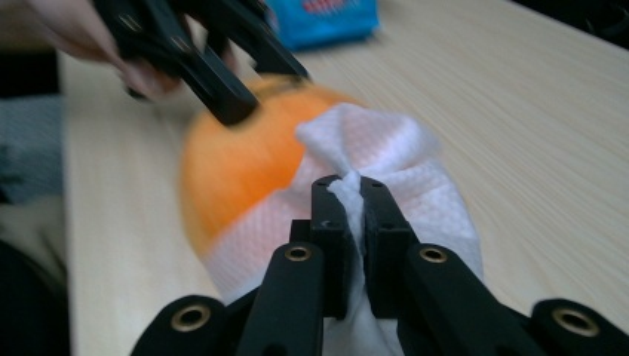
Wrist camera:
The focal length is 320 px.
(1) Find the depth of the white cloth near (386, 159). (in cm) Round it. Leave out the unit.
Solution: 13
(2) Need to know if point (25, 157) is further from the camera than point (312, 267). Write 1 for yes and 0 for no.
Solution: 1
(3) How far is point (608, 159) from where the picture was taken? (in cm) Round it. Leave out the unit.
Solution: 26
